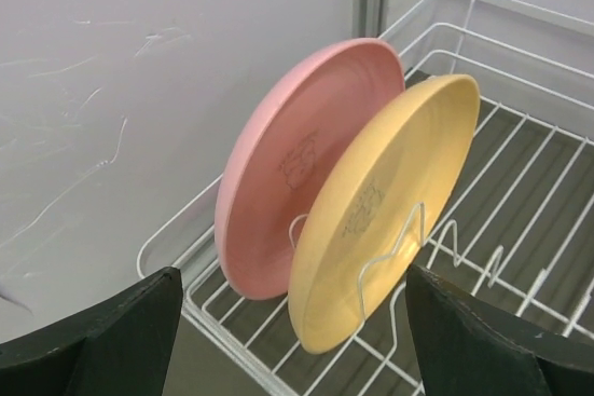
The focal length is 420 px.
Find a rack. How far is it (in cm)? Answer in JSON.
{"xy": [528, 234], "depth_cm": 37.6}
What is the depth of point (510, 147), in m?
0.43
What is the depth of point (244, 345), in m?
0.35
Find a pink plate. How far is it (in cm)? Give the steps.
Position in the image: (291, 142)
Edge pixels: (225, 276), (365, 38)
Size in the image = sqrt((365 - 225)**2 + (276 - 38)**2) = 276 px
Real size ~ 16.7 cm
Distance from the camera = focal length * real size / size in the image = 420 * 16.7 / 276 = 25.4 cm
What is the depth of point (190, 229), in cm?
45.6
